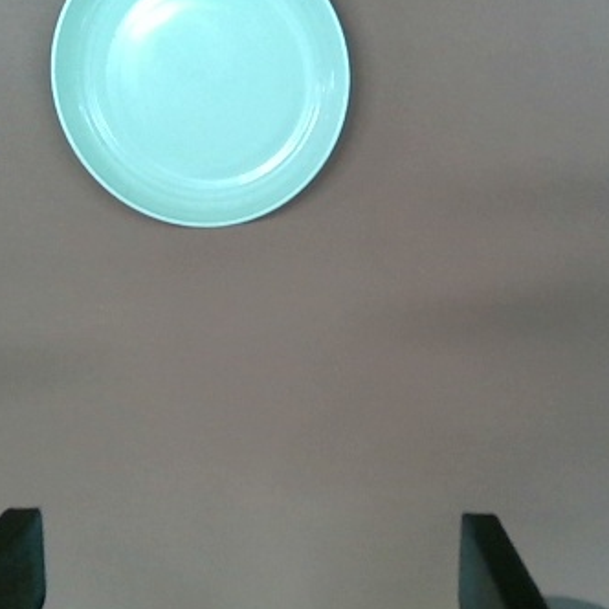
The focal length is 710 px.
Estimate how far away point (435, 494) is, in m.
0.599
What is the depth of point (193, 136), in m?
0.504
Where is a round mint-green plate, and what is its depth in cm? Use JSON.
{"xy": [200, 57], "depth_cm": 48.8}
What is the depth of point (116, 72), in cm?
48.8
